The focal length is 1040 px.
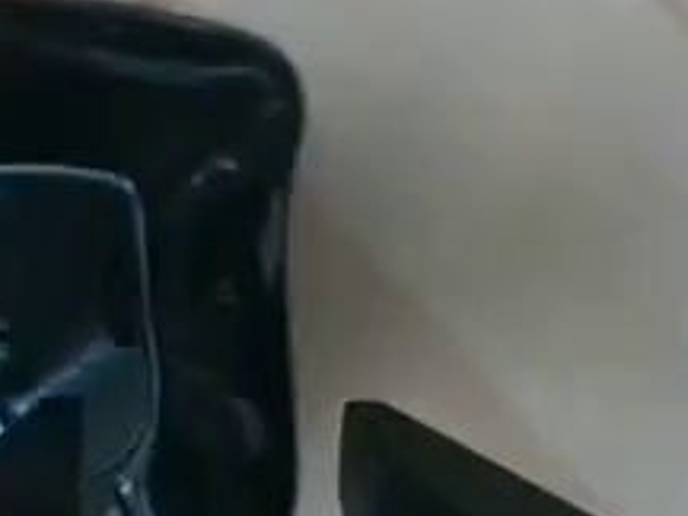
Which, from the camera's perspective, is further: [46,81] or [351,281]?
[351,281]

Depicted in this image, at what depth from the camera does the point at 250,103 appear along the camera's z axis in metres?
0.107

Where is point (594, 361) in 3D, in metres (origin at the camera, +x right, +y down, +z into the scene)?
(0.026, 0.011, 0.122)

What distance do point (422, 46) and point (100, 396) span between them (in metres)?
0.051

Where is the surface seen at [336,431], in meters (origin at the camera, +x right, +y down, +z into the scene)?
(-0.001, 0.021, 0.129)

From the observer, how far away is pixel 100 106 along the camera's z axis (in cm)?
10.4

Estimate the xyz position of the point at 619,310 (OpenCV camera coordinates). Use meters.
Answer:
(0.028, 0.006, 0.121)

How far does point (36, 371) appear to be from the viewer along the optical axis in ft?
0.356

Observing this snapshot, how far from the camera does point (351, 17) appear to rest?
0.118 metres

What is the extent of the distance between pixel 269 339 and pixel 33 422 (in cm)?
2.9

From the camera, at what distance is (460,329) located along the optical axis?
0.406 ft

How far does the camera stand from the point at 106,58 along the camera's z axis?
104 mm

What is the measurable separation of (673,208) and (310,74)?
4.0cm

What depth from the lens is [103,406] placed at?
0.110 metres

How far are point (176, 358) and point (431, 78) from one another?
4.1 centimetres

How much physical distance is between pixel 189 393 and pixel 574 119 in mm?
50

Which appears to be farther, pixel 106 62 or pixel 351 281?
pixel 351 281

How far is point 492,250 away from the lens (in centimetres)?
12.1

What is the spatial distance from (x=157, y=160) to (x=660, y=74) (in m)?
0.052

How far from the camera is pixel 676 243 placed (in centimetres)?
11.8
